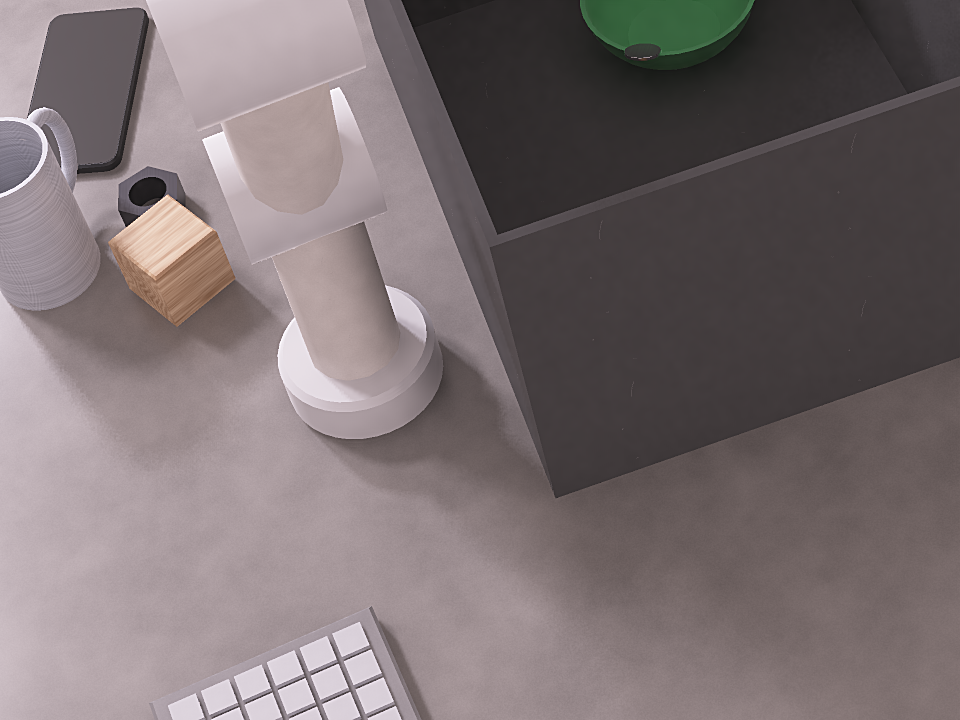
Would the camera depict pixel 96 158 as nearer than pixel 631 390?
No

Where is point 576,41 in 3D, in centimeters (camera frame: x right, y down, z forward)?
(6.3, -20.8, 146.2)

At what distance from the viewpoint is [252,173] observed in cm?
109.8

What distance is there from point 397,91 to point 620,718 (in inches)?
18.66

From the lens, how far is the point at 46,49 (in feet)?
5.04

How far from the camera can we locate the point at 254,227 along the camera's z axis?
3.789 ft

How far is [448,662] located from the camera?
1.20m

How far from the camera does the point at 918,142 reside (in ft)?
3.65

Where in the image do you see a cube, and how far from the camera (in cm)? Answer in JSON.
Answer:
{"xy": [172, 260], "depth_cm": 134.5}

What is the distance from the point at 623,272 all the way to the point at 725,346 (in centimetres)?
9.8

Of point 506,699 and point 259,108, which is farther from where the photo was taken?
point 506,699

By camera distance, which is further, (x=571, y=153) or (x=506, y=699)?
(x=571, y=153)

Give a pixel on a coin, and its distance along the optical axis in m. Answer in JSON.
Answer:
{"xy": [642, 52], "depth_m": 1.382}

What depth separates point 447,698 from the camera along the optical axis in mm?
1188

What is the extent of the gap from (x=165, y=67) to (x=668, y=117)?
1.156ft

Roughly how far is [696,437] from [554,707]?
0.18 m

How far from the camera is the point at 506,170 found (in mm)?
1404

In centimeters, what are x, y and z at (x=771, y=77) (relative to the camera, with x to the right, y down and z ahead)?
(18.4, -17.8, 141.3)

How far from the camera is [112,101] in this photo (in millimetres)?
1495
